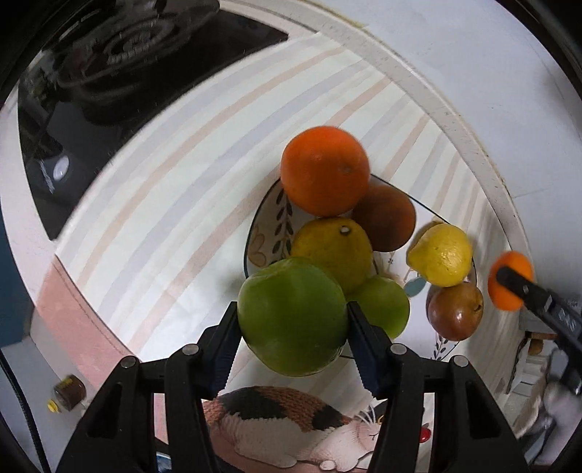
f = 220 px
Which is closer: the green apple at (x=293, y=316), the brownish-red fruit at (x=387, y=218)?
The green apple
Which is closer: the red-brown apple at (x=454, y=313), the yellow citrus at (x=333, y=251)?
The yellow citrus
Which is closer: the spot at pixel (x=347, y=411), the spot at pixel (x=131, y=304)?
The spot at pixel (x=131, y=304)
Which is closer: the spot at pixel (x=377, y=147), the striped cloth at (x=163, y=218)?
The striped cloth at (x=163, y=218)
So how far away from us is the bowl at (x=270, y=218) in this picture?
About 16.7 centimeters
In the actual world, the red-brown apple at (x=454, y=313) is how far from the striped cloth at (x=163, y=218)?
About 27.9 centimeters
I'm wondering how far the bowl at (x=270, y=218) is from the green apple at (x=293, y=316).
About 9.5 centimeters
